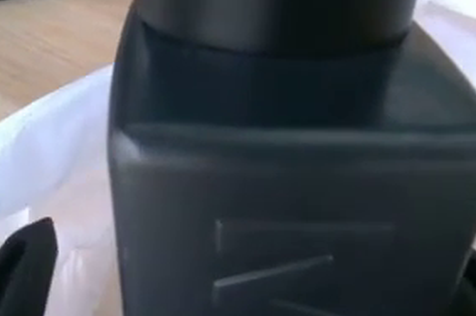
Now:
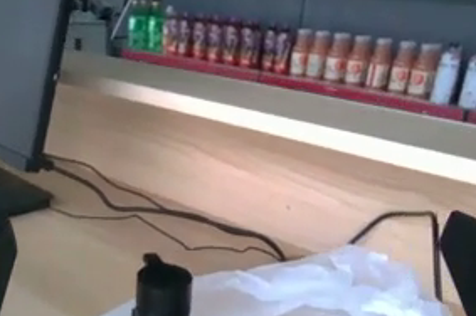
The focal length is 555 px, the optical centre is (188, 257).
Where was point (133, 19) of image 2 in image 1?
out of view
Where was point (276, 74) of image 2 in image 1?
out of view
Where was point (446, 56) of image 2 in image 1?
out of view
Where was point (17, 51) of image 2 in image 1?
out of view
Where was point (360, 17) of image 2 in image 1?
out of view
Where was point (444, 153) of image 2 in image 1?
out of view
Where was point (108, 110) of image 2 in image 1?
out of view
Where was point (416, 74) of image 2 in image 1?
out of view
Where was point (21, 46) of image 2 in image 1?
out of view
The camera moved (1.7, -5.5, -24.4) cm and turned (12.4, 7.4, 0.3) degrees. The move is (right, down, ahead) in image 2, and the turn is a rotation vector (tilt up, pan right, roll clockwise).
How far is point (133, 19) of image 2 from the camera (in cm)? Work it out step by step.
Match in image 1: out of view, so can't triangulate
Estimated depth ≈ 204.4 cm
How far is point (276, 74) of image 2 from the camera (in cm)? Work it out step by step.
Match in image 1: out of view, so can't triangulate
Estimated depth ≈ 209.1 cm
